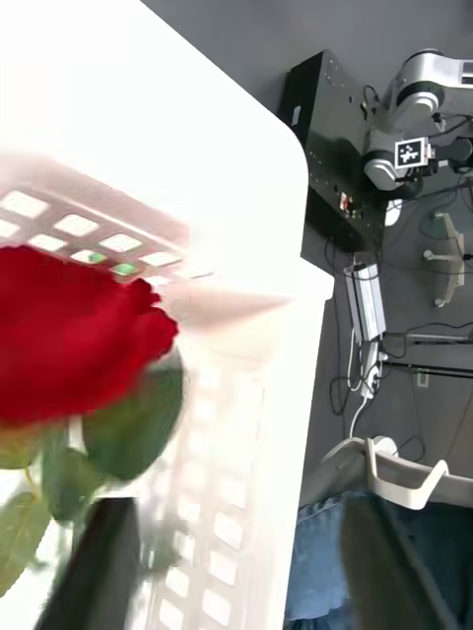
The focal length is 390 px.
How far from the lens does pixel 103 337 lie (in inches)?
5.71

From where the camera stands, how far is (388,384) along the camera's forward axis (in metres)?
2.219

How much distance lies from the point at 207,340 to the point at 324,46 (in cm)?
212.4

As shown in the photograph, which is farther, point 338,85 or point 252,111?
point 338,85

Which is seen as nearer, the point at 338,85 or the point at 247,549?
the point at 247,549

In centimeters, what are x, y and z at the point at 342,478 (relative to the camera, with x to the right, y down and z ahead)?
(30.4, 44.6, 105.6)

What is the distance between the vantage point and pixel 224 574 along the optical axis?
26.3 cm

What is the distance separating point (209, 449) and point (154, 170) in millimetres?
220

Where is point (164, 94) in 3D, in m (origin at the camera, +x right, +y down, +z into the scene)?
(-0.054, -0.179, 0.309)

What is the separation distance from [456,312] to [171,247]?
346.5 centimetres

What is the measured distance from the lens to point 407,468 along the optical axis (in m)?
1.061

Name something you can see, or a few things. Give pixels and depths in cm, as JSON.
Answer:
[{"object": "red flower", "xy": [74, 336], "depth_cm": 13.8}]

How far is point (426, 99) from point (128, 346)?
143.1cm

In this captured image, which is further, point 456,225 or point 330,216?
point 456,225

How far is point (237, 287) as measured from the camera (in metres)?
0.258

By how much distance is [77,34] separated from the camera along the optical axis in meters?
0.259

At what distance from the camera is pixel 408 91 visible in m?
1.235

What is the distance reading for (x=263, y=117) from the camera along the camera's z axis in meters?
0.396
